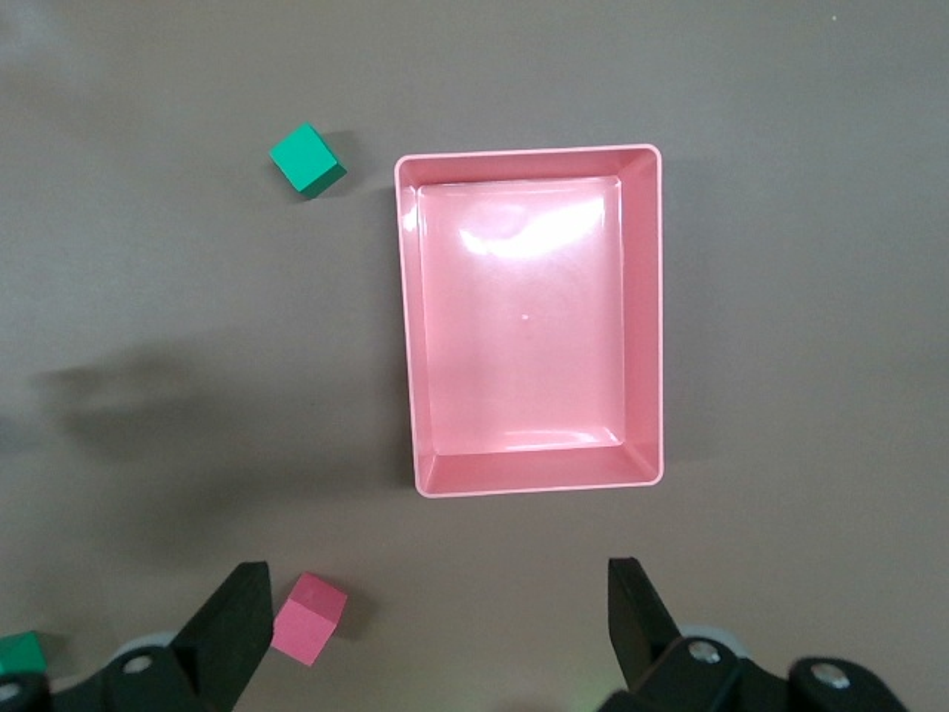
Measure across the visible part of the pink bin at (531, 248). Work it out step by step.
True size ≈ 32.5 cm
Edge pixels: (527, 151), (543, 489)
Apparent size = √((543 - 527)² + (489 - 151)²) = 338 px
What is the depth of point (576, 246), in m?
0.621
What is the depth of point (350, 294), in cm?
62.7
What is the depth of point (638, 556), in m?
0.677
